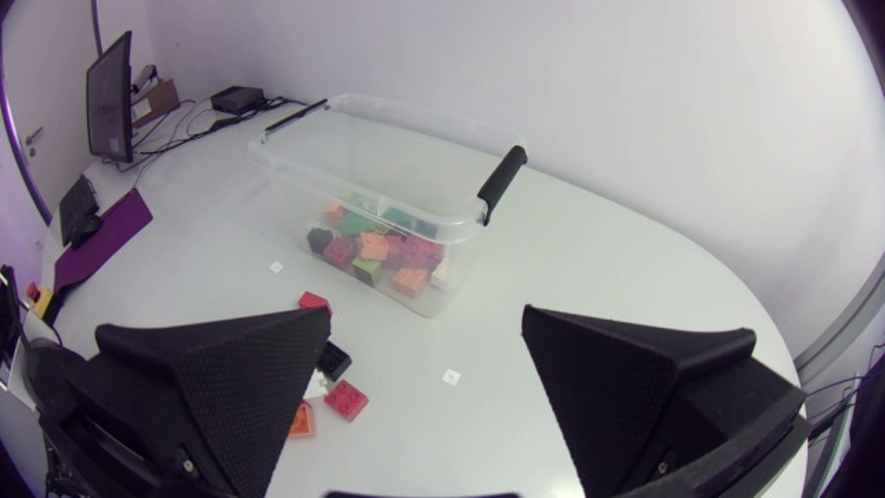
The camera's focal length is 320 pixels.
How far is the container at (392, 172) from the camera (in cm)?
42.5
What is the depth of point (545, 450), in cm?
24.7
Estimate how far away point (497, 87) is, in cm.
56.6
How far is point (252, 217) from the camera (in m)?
0.48
